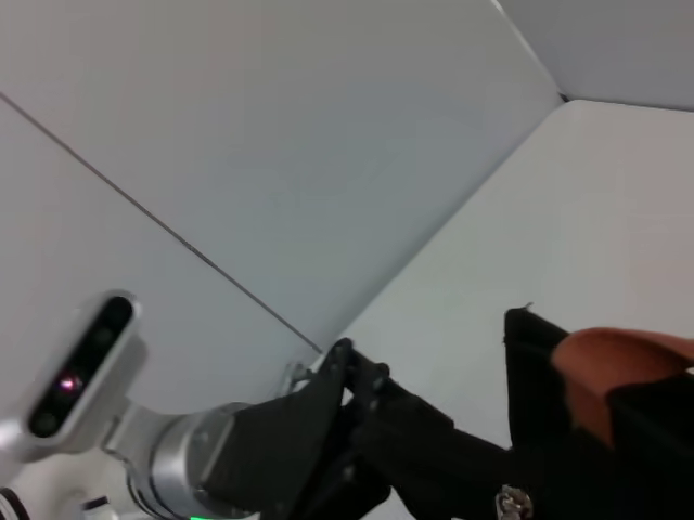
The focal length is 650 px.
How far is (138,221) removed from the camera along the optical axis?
66.8 cm

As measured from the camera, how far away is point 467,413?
52.9 centimetres

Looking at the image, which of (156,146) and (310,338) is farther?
(310,338)

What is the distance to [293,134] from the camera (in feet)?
2.265

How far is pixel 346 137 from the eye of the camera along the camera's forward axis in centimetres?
71.0

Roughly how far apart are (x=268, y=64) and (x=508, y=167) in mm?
290

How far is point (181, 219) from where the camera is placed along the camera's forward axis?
682mm

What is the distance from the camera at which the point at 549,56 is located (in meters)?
0.725

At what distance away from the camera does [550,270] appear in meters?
0.575

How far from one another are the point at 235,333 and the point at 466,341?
0.282 meters

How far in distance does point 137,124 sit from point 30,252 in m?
0.164

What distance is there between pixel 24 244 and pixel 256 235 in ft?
0.737

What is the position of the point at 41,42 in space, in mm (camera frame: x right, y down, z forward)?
(-278, -195, 589)

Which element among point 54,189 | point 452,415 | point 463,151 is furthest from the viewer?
point 463,151

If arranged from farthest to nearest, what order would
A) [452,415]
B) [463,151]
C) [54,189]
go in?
[463,151] → [54,189] → [452,415]

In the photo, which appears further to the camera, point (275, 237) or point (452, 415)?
point (275, 237)

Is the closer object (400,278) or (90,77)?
(90,77)

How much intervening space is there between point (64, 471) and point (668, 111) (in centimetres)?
58.0

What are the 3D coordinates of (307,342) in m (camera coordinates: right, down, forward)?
(-0.056, 0.097, 0.777)

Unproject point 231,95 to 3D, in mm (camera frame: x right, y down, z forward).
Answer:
(-122, -165, 657)

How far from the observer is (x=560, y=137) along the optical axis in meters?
0.715

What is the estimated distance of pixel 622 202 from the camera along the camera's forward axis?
0.573 metres

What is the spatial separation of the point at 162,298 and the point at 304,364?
7.36 inches
